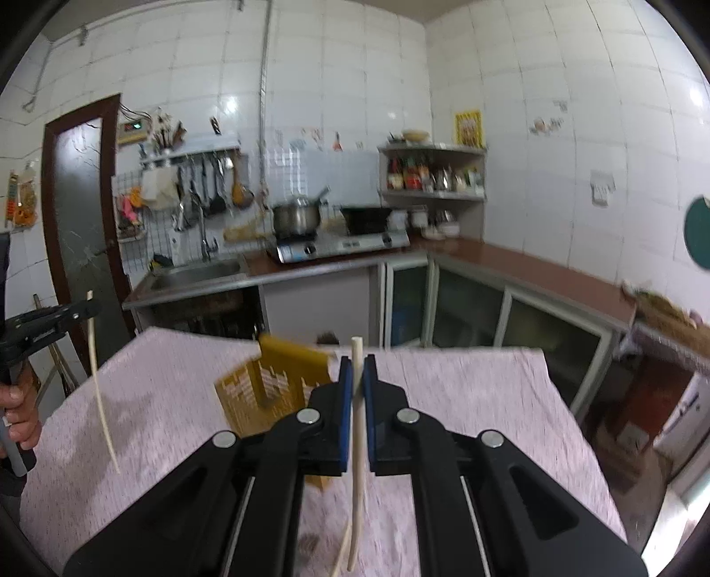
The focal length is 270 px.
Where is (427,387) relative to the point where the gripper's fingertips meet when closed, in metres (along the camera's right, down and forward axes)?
(0.132, 0.142, 0.346)

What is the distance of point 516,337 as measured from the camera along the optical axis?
3.540 feet

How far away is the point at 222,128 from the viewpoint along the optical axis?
4.110ft

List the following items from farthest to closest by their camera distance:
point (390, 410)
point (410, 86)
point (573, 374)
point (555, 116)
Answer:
point (410, 86) → point (555, 116) → point (573, 374) → point (390, 410)

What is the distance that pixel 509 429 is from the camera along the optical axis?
1.162 feet

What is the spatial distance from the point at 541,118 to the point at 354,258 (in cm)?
143.2

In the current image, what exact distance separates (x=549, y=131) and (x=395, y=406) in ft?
5.885

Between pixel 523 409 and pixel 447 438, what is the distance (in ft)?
1.494

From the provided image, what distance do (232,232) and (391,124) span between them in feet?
4.481

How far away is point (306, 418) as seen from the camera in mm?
77

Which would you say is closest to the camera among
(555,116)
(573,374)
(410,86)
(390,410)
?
(390,410)

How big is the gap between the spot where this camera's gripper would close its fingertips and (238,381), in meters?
0.276

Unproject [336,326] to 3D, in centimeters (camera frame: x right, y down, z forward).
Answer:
(-10.1, 18.1, 143.1)

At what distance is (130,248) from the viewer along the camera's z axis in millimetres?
1198

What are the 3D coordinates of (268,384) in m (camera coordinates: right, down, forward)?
(-0.127, 0.135, 0.369)

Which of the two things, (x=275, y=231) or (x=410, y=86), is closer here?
(x=275, y=231)

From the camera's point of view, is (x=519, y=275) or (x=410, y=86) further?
(x=410, y=86)

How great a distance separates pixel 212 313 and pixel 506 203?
1811 millimetres

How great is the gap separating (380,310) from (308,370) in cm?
115.9

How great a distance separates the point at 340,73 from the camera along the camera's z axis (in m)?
1.438

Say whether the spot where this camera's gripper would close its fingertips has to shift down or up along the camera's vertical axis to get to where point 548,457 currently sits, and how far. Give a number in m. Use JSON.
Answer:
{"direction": "down", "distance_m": 0.216}

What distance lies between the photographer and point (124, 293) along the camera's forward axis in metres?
1.244

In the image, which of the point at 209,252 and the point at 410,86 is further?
the point at 410,86

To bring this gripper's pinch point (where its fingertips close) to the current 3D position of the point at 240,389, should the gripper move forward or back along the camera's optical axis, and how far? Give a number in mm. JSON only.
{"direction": "forward", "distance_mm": 214}

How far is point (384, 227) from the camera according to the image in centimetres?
151.4

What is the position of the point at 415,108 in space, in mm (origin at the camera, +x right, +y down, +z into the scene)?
(476, -1455, 1790)

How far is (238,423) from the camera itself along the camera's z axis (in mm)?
313
